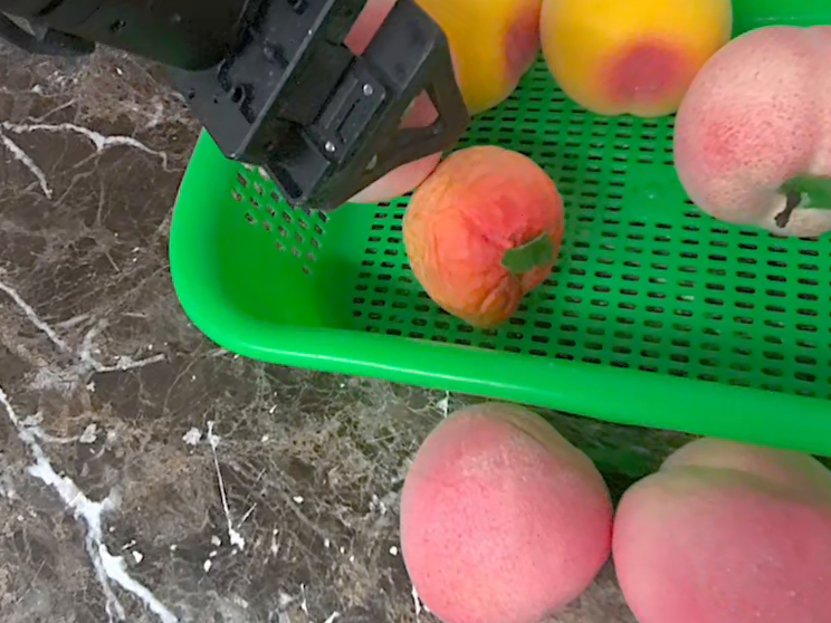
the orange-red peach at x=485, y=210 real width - 6.7 cm
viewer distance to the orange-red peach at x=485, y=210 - 30.4 cm
